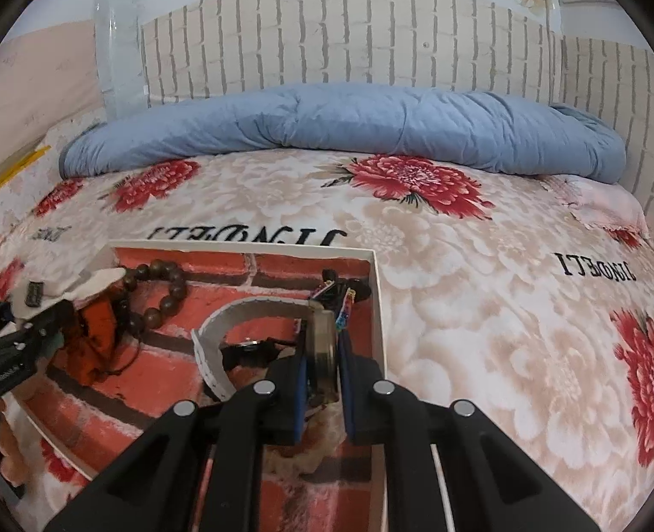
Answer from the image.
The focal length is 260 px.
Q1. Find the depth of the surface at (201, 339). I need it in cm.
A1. 11.1 centimeters

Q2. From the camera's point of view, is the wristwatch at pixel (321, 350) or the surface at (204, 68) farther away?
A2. the surface at (204, 68)

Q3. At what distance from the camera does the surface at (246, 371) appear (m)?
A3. 0.175 meters

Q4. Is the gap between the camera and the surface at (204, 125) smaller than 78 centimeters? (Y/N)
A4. Y

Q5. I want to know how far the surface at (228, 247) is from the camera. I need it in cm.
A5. 24.8 centimeters

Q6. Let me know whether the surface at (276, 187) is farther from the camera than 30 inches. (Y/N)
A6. N

